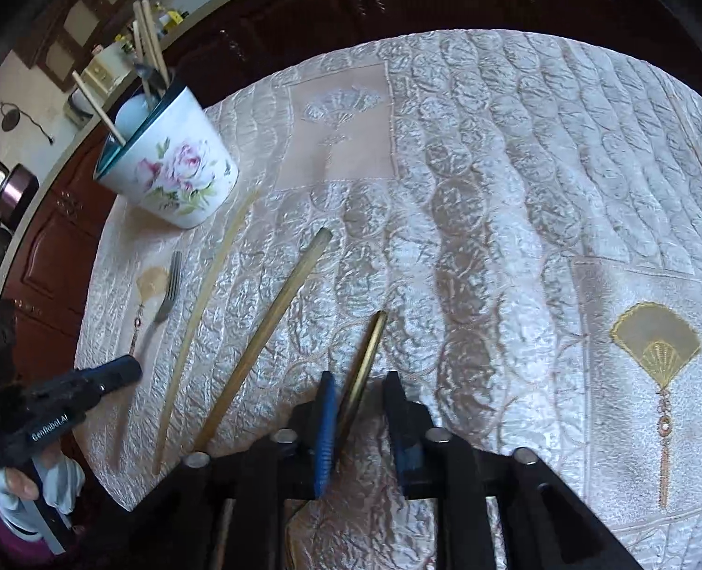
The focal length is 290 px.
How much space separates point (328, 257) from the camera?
0.17 meters

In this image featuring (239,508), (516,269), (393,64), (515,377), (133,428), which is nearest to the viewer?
(239,508)

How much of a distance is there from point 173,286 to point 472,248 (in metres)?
0.23

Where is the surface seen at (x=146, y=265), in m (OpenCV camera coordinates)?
(-0.225, -0.026, 0.259)

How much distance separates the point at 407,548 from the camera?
8.1 cm

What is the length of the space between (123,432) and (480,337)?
0.931ft

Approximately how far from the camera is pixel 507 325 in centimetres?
11.1

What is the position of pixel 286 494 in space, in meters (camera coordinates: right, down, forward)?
(-0.018, 0.056, 0.061)

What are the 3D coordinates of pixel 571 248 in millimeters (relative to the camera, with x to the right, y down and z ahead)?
(111, -21, 114)

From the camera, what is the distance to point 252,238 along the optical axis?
0.20 m

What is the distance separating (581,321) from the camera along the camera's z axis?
9.8 cm

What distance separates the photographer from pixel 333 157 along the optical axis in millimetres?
206

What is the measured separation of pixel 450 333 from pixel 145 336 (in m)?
0.24

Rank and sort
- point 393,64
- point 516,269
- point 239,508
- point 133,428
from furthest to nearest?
point 393,64, point 133,428, point 516,269, point 239,508

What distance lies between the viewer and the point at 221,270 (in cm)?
19.9

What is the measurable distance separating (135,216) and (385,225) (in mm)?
356

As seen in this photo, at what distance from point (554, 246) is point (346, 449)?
0.463 ft

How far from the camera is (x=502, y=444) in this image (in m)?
0.09

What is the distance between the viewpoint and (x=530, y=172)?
0.14 metres

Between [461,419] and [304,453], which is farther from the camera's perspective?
[461,419]

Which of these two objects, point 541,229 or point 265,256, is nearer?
point 541,229

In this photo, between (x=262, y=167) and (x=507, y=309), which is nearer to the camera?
(x=507, y=309)

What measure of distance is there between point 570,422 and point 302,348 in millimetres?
134
